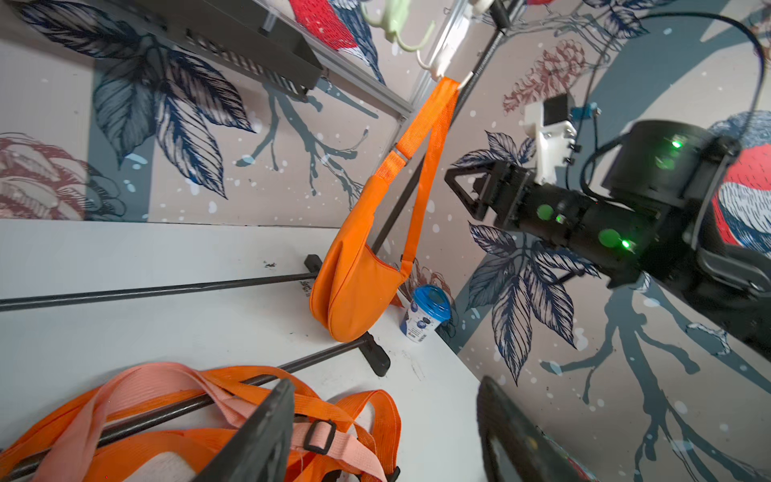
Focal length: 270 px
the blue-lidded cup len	13.3 centimetres.
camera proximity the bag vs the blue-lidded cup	The bag.
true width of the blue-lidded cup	8.3 centimetres.
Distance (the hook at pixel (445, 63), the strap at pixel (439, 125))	7.8 centimetres.
